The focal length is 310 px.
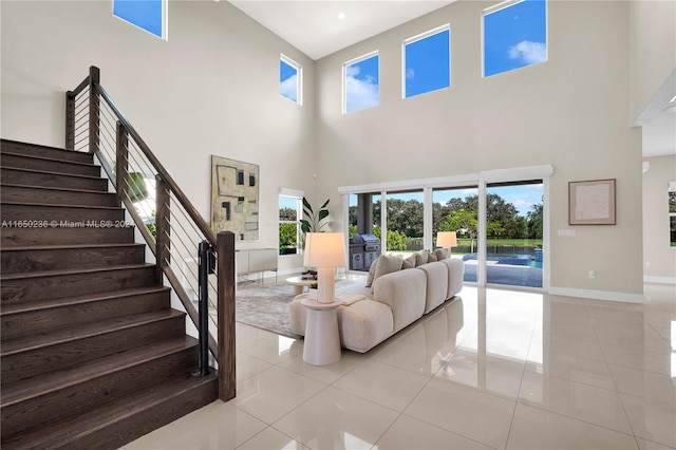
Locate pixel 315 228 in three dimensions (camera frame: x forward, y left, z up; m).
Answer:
(8.56, 0.62, -0.10)

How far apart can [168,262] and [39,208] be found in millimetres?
1146

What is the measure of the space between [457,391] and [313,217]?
6675 millimetres

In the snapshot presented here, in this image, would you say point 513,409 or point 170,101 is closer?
point 513,409

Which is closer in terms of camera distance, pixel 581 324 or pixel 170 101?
pixel 581 324

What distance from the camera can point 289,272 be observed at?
8.02 meters

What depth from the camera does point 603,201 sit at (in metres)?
5.21

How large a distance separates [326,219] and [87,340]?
6753 mm

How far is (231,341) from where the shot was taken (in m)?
2.18

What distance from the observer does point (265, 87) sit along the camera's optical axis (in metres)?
7.40

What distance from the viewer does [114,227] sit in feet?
9.61

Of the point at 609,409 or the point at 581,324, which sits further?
the point at 581,324

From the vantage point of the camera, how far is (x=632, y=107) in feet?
15.9

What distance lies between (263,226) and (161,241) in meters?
4.62

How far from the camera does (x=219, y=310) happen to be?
2.12 metres

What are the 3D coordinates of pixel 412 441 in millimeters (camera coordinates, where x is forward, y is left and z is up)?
(1766, -419, -1215)

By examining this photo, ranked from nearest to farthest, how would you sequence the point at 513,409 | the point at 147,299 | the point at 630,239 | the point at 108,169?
the point at 513,409
the point at 147,299
the point at 108,169
the point at 630,239

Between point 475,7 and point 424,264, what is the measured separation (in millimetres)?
5594

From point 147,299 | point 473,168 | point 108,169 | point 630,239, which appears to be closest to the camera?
point 147,299

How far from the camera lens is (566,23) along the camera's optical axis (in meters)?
5.52

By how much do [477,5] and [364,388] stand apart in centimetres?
739

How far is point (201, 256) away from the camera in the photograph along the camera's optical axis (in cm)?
221

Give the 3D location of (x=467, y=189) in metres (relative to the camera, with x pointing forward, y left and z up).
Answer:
(6.55, -2.70, 0.74)
